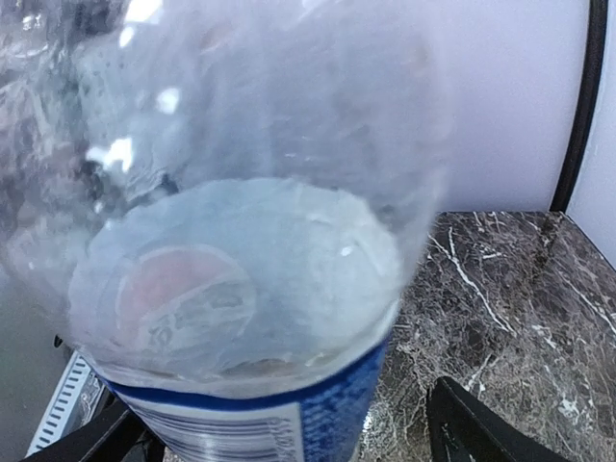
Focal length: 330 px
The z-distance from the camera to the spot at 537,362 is 0.29 m.
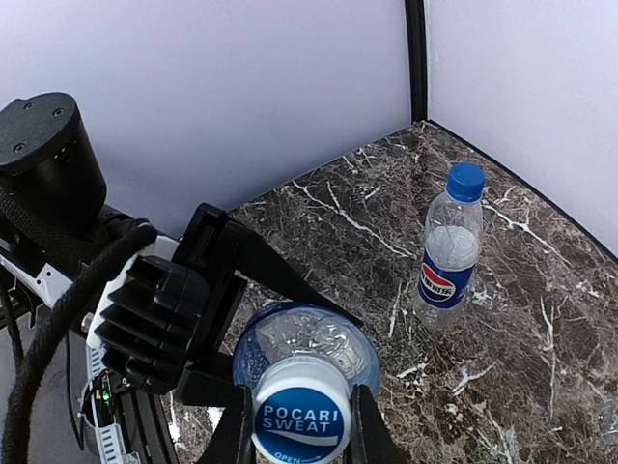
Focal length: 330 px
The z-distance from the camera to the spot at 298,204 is 0.60 m.
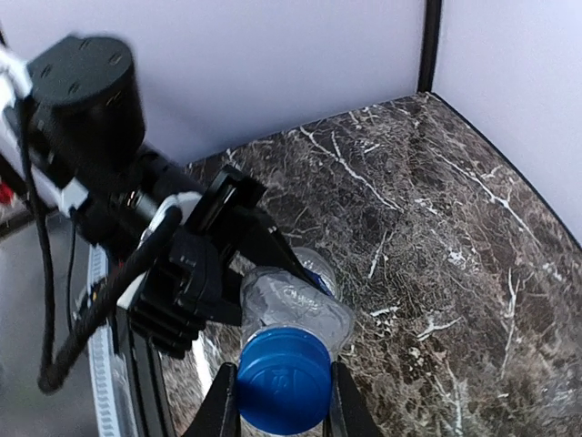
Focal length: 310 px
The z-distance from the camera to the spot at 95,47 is 0.13 m.
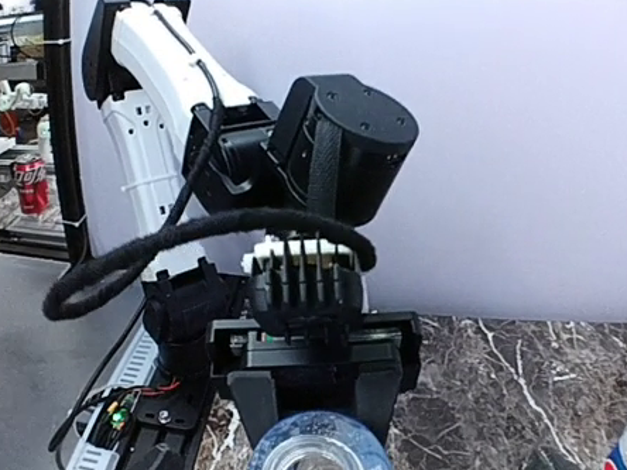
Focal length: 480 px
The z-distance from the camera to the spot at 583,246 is 0.68 m.
